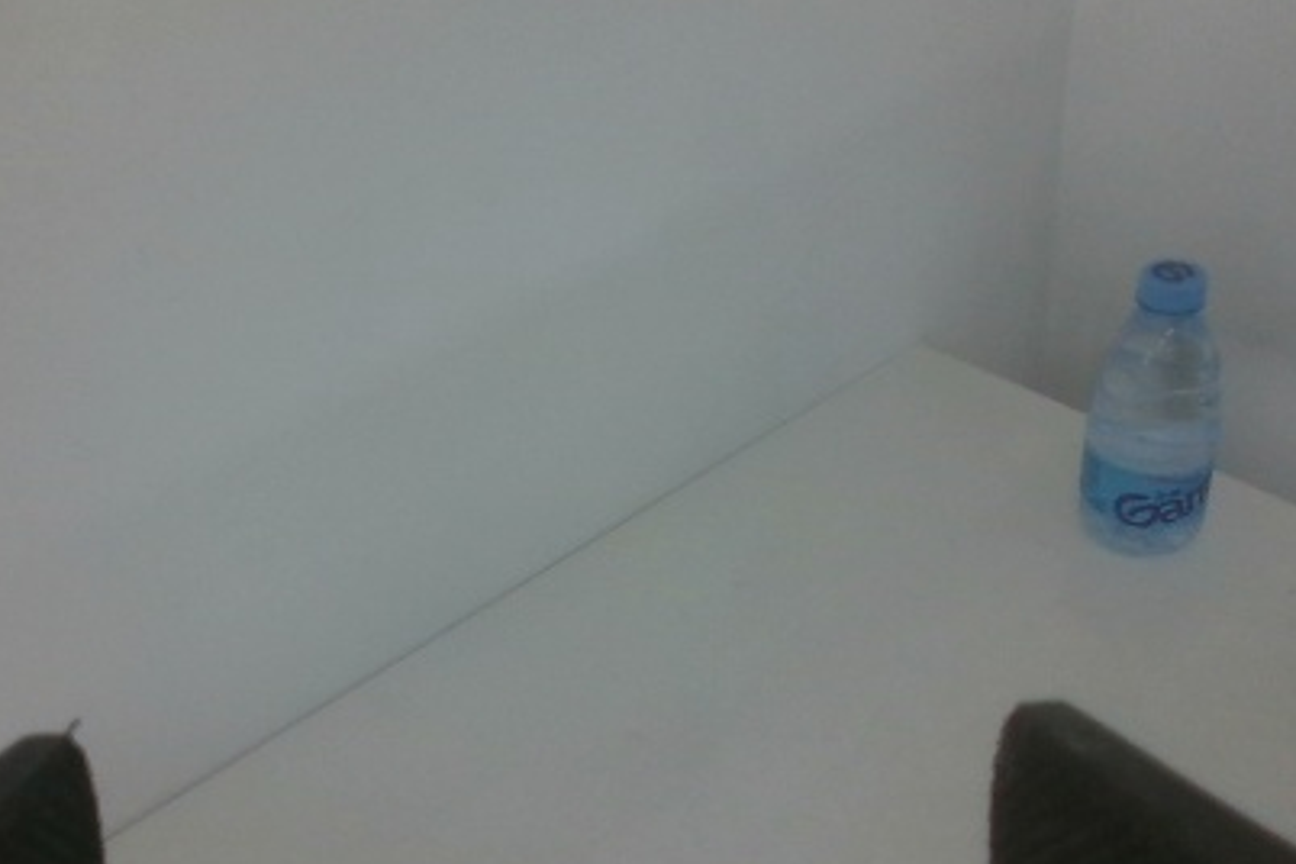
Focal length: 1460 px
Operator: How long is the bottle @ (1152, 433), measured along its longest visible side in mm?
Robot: 157 mm
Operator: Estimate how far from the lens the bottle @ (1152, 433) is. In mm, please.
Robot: 747 mm
